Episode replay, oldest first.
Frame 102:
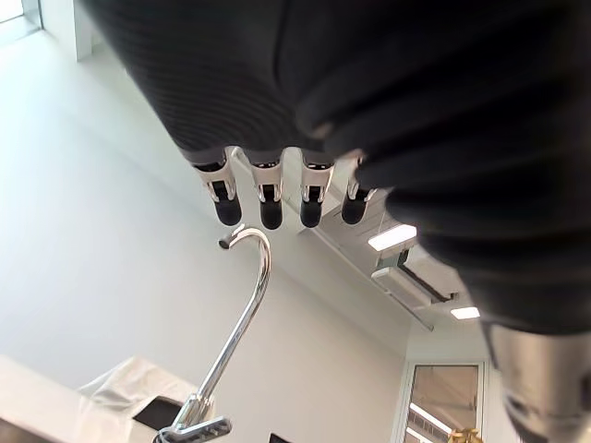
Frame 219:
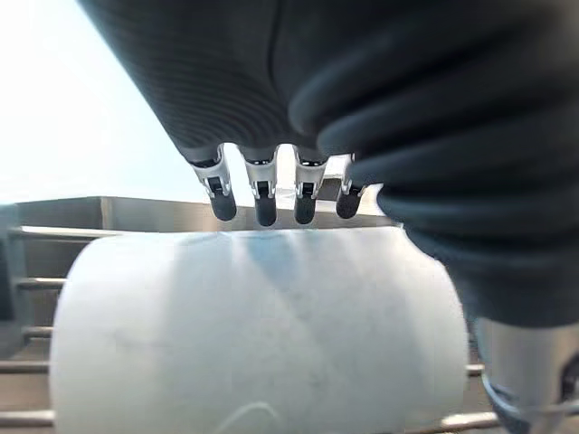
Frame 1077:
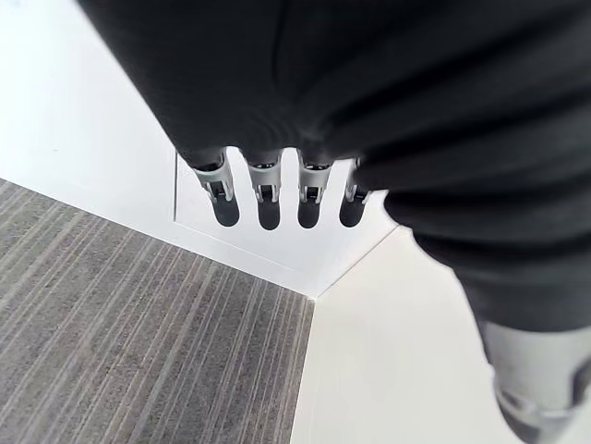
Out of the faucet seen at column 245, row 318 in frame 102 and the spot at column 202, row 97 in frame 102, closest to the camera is the spot at column 202, row 97 in frame 102.
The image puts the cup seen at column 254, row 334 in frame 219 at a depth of 8.8 cm.
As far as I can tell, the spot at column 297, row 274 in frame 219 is 10.1 cm from the camera.
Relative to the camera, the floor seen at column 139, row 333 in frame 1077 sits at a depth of 51.5 cm.
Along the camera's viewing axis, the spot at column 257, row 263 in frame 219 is 10.3 cm out.
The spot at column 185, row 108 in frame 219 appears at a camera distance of 7.6 cm.
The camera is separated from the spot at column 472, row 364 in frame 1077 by 23.3 cm.
